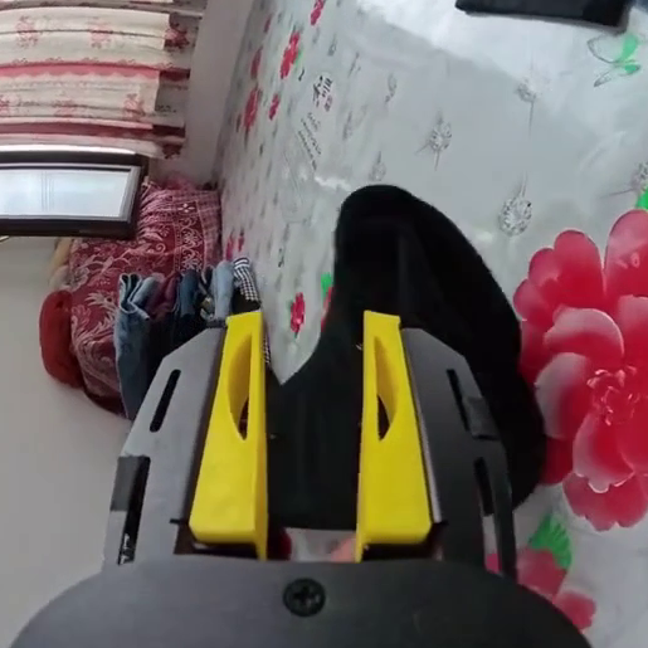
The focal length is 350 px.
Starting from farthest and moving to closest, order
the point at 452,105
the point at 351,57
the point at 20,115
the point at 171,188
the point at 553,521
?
the point at 171,188 > the point at 20,115 > the point at 351,57 > the point at 452,105 > the point at 553,521

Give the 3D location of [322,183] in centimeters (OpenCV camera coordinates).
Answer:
(0.1, -30.5, 73.3)

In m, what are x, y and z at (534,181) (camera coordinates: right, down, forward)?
(0.204, -0.134, 0.293)

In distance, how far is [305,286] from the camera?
0.799 metres

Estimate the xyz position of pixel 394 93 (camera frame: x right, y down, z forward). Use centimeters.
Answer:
(12.0, -36.5, 49.4)

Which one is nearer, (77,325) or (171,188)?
(77,325)

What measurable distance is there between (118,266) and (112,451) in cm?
101.1

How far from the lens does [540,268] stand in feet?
0.955

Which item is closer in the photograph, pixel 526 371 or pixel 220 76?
pixel 526 371

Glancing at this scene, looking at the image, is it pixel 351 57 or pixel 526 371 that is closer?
pixel 526 371

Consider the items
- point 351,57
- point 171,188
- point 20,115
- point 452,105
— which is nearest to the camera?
point 452,105

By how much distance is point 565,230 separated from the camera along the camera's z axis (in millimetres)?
266

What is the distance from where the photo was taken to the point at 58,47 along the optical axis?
109.0cm

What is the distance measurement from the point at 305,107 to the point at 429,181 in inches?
23.38

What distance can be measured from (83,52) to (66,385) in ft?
6.069

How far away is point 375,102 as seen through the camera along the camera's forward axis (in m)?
0.544

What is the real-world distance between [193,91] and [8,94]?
1.054 m

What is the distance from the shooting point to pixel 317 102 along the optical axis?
2.533 feet

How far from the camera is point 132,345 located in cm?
85.4

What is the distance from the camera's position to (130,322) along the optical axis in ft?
2.742

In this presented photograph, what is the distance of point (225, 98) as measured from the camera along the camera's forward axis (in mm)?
1765

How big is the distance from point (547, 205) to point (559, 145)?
5.9 cm

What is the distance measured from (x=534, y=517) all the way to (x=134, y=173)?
2.523 m
